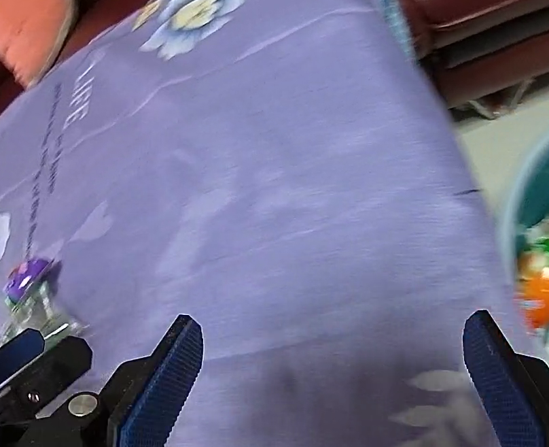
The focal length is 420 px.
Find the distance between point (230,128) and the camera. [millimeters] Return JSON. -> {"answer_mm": 309}
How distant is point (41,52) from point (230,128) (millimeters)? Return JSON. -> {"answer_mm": 722}
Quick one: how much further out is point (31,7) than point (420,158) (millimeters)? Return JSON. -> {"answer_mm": 485}
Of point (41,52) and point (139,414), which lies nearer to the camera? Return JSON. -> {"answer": "point (139,414)"}
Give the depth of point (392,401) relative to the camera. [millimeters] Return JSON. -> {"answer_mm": 187}
